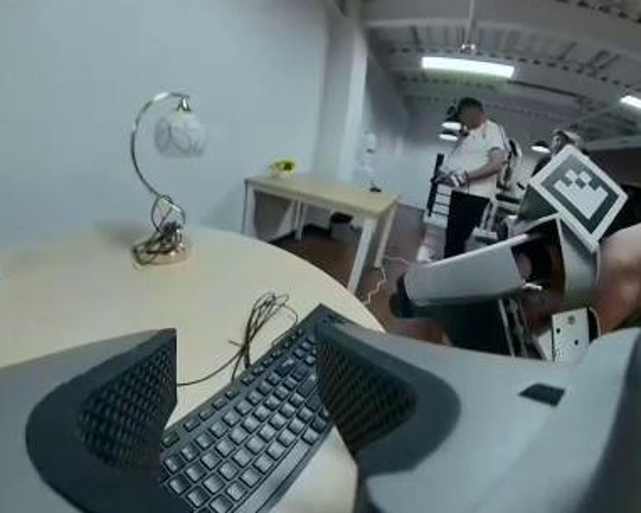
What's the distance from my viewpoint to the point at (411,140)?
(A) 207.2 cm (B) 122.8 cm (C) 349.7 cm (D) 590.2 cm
(D)
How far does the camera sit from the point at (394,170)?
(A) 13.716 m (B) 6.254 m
(B)
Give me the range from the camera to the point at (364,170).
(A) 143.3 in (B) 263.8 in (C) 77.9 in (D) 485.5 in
(A)
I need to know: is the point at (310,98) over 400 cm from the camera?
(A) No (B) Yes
(A)
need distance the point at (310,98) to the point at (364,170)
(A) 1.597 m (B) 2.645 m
(A)
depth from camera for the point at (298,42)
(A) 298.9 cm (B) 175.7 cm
(B)
